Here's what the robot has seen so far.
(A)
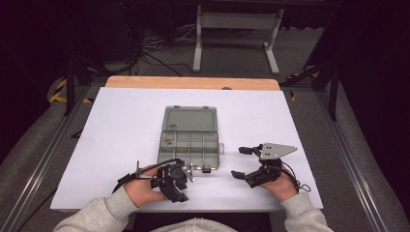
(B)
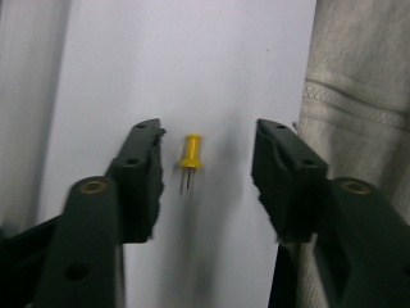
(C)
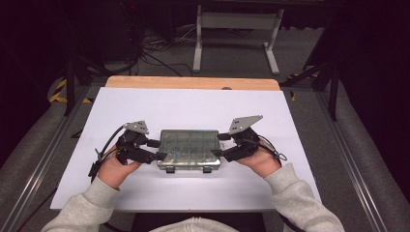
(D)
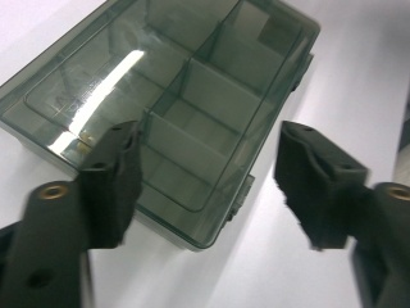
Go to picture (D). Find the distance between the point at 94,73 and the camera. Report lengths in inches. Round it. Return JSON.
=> {"value_in": 8}
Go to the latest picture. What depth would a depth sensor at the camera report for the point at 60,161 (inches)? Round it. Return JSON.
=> {"value_in": 5}
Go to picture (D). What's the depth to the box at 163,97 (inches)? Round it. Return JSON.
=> {"value_in": 8}
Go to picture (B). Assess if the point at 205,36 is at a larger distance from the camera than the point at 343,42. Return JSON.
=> {"value": false}
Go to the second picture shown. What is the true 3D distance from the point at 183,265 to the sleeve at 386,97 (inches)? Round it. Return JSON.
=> {"value_in": 6}
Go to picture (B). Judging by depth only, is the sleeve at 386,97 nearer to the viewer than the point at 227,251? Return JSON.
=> {"value": false}
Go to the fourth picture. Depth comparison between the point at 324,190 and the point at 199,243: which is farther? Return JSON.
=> {"value": "point at 199,243"}
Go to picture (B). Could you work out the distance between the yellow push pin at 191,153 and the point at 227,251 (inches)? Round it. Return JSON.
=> {"value_in": 2}
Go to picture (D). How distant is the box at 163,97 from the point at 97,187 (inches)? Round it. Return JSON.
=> {"value_in": 6}
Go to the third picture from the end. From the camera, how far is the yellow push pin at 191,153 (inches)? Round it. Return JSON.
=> {"value_in": 4}
